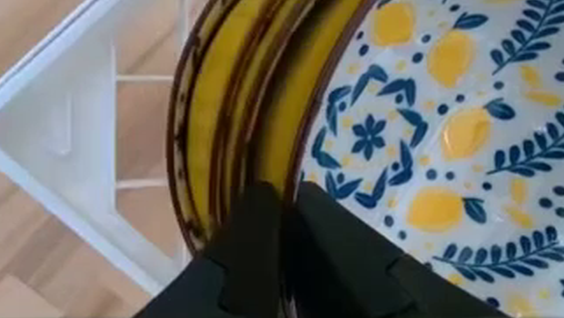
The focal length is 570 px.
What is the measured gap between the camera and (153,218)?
1.123ft

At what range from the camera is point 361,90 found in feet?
0.50

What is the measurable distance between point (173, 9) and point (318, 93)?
0.26 metres

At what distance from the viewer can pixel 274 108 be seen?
0.10 meters

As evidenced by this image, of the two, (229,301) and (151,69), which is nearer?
(229,301)

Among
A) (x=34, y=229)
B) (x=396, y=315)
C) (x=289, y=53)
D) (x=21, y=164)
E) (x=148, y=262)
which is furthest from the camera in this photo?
(x=34, y=229)

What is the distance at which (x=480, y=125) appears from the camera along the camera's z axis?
169 mm

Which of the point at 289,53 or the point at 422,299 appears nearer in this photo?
the point at 422,299

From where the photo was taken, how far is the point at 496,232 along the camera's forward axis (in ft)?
0.55

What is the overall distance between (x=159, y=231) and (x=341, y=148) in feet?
0.71

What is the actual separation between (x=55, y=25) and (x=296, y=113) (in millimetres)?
239

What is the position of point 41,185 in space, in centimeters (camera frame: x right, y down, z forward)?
(-7.0, 0.8, 16.2)

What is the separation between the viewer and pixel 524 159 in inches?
6.60

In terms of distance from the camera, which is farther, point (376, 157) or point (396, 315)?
point (376, 157)

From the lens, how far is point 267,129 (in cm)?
10.4

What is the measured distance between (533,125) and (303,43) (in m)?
0.09

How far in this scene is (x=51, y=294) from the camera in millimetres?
318

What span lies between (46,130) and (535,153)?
0.14 meters

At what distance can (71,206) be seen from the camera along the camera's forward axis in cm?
16.8

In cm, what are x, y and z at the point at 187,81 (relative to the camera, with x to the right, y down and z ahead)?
(-2.2, -1.8, 12.9)

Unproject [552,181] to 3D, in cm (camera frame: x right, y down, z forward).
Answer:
(7.5, 0.6, 16.6)

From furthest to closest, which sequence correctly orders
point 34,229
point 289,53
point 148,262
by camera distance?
point 34,229
point 148,262
point 289,53

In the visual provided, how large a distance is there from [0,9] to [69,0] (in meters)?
0.04
